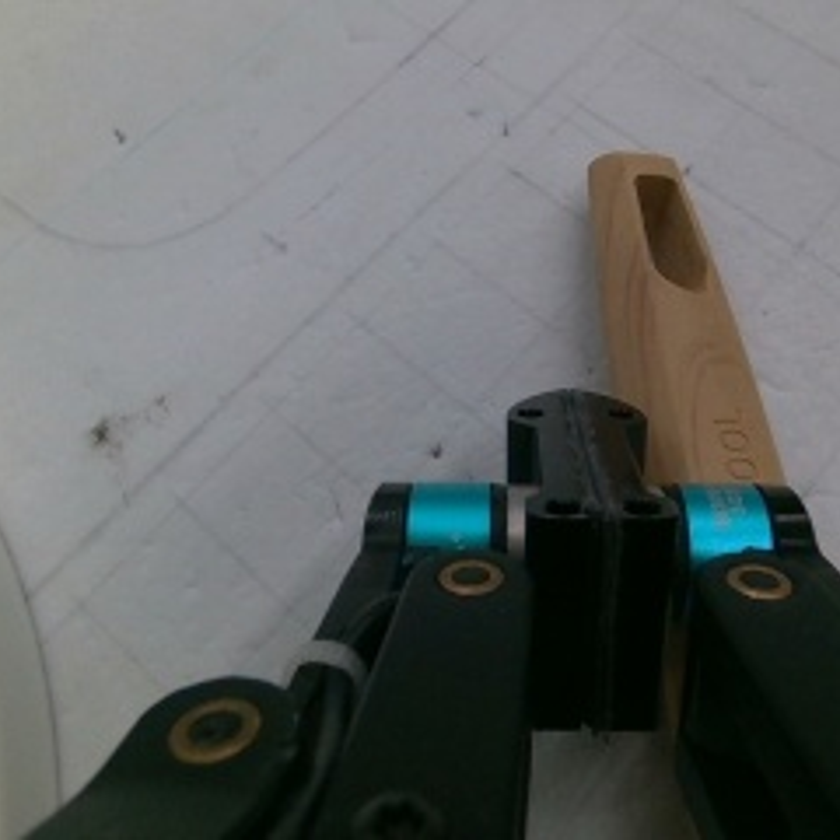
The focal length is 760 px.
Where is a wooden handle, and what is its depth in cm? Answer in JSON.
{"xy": [680, 362], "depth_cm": 9.3}
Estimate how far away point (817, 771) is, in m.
0.049
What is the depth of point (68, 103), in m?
0.141
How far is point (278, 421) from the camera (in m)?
0.119
